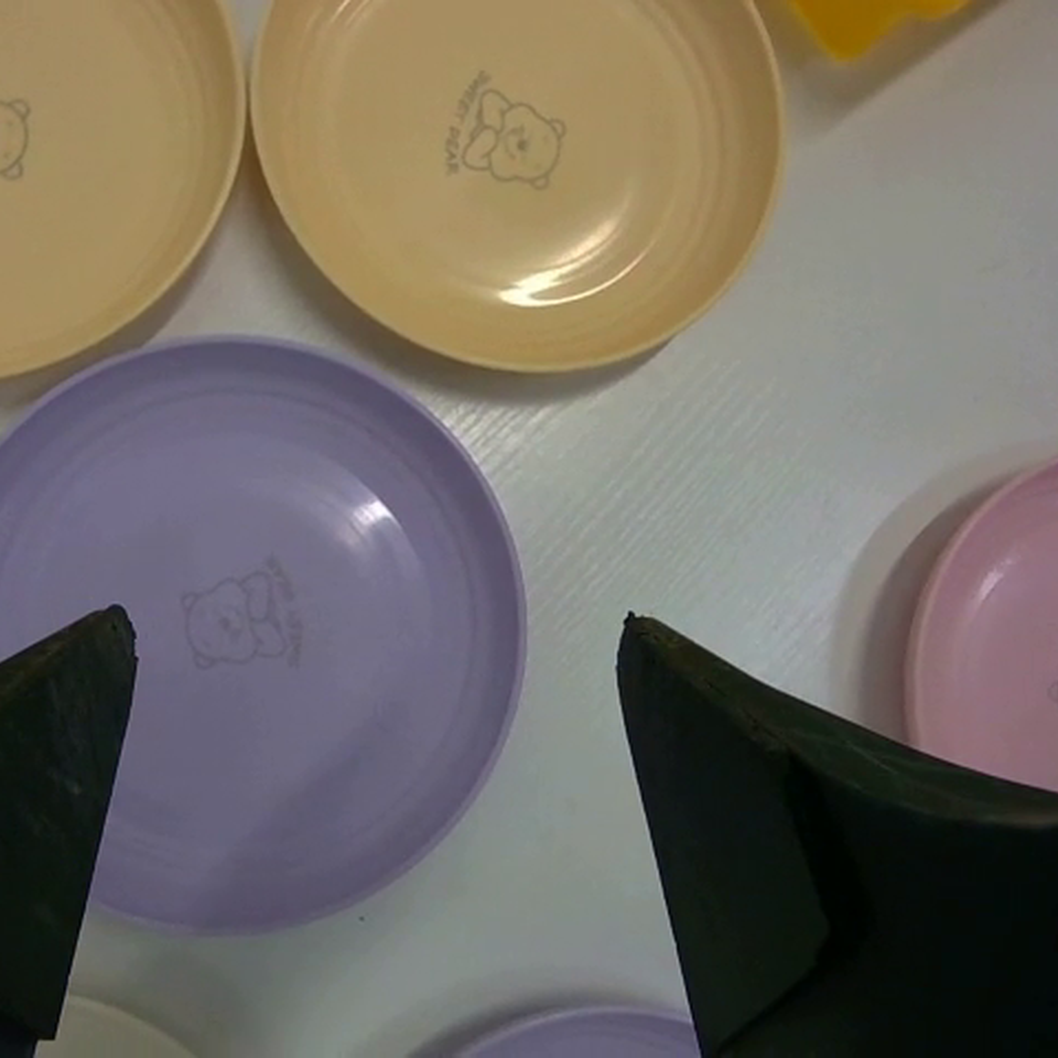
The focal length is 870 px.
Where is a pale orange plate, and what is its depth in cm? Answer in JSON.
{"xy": [536, 181], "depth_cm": 33.3}
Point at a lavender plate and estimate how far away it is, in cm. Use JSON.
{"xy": [303, 545], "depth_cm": 31.3}
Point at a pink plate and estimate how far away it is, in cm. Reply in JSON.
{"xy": [1012, 660], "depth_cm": 34.7}
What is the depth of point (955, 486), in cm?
35.1
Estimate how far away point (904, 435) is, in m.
0.349
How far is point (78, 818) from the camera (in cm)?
12.2
